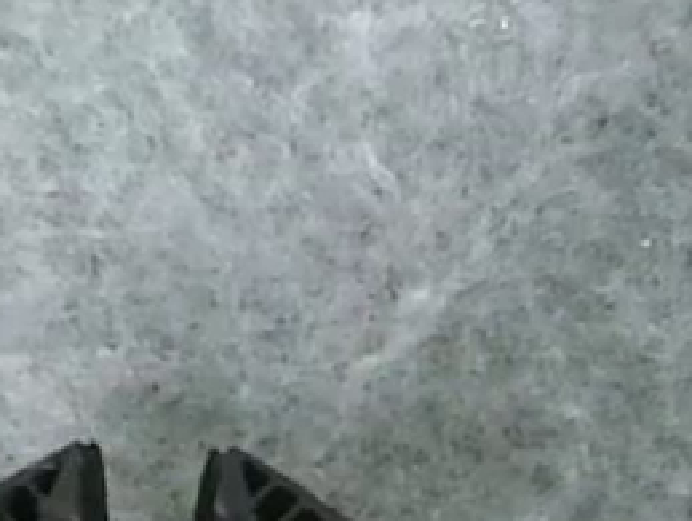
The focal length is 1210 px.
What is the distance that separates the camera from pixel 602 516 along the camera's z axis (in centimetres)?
14.1

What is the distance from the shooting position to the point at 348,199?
0.461ft

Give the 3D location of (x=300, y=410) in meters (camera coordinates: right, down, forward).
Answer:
(-0.005, 0.017, 0.137)

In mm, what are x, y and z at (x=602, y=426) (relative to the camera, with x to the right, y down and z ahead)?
(28, 19, 142)

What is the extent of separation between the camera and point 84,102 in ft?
0.45

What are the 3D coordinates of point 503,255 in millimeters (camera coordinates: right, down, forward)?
(18, -1, 142)

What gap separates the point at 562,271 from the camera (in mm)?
143

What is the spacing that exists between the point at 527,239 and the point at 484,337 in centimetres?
1.2

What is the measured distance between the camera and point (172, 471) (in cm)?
13.5

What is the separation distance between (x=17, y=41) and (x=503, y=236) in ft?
0.20

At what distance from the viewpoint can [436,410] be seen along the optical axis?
0.458ft

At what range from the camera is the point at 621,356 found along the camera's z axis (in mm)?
143

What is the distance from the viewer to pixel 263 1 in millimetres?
141

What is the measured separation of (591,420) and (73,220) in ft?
0.21

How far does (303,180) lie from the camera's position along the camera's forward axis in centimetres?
14.0

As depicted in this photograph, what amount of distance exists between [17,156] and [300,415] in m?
0.04

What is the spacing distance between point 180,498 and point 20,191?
0.129ft

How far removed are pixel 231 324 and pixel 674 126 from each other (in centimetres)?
5.6
